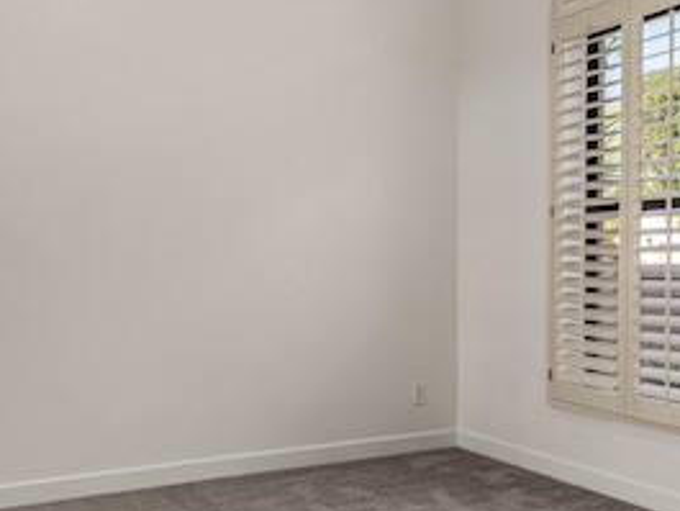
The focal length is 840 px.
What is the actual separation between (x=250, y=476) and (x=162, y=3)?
6.95 feet

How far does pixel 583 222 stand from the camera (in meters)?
3.59

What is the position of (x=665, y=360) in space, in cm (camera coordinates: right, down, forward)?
(124, 40, 322)

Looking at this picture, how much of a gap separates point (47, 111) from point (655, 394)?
2652mm

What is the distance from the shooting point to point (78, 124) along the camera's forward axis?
3453mm

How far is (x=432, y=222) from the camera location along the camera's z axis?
4.35 metres

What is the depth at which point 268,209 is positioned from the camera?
389 centimetres

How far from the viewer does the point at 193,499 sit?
3424 millimetres

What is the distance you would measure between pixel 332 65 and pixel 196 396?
5.55 ft

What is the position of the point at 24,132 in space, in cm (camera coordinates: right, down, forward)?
(-126, -49, 334)

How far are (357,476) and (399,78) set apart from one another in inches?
77.1

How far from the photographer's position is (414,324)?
4.28 metres

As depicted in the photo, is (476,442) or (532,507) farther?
(476,442)

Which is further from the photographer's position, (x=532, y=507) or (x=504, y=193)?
(x=504, y=193)

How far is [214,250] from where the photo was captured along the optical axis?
3754 millimetres

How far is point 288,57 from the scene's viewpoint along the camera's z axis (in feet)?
13.0

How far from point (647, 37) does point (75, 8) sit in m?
2.31

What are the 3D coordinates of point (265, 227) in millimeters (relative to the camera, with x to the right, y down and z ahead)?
(-346, -128, 3883)

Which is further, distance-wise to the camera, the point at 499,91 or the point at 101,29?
the point at 499,91

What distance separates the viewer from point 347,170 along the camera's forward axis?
4.10 m

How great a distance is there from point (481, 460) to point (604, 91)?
1815 millimetres
